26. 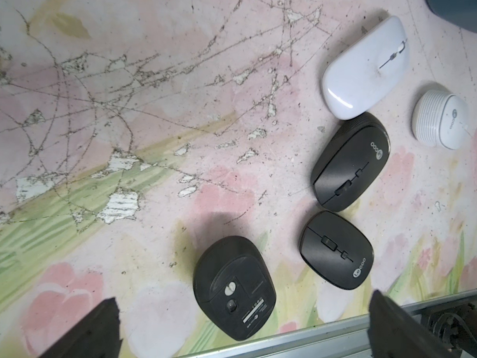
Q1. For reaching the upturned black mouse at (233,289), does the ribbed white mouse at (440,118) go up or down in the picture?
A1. down

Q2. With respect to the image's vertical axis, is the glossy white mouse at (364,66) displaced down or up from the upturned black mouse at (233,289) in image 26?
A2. up

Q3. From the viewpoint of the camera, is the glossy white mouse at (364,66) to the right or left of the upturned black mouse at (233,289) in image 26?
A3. right

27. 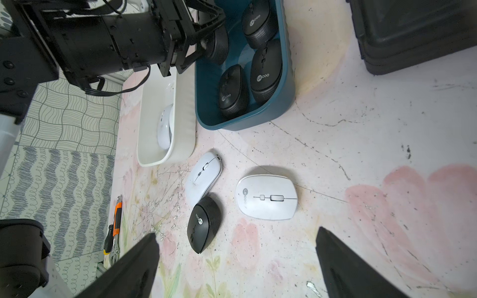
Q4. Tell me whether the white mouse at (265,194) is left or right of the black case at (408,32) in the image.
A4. left

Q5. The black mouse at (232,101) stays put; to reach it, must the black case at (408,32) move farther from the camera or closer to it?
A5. farther

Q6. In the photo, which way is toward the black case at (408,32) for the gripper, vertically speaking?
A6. up

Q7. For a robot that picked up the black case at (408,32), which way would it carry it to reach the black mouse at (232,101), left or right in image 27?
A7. left

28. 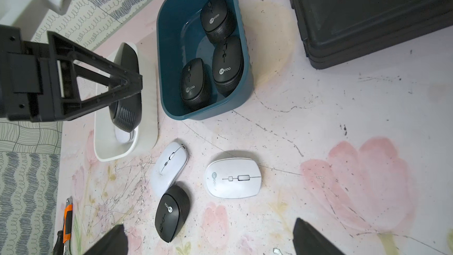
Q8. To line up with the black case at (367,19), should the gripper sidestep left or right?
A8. right

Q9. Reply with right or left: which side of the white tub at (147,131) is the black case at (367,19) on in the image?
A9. right

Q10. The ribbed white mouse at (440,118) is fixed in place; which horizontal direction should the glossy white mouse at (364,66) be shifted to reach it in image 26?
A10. right

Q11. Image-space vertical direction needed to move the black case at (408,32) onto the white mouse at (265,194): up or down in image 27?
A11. down

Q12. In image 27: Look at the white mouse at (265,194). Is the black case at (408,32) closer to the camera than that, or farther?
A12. closer

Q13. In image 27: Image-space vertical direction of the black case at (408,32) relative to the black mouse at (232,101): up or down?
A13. up

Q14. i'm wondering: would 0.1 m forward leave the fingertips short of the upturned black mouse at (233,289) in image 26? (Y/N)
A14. N

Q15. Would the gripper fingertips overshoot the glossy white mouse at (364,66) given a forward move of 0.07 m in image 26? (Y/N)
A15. N

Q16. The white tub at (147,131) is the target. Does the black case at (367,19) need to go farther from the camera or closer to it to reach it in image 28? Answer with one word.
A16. farther

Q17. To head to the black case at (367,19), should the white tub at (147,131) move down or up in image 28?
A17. up

